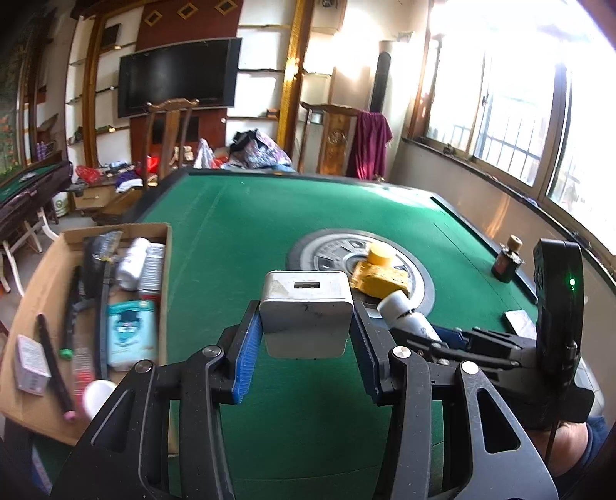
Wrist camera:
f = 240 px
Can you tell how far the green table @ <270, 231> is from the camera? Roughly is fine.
Roughly 16 inches

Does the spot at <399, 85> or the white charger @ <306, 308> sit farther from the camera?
The spot at <399, 85>

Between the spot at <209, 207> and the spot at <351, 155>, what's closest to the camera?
The spot at <209, 207>

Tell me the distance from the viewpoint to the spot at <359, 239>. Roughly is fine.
Roughly 16 inches

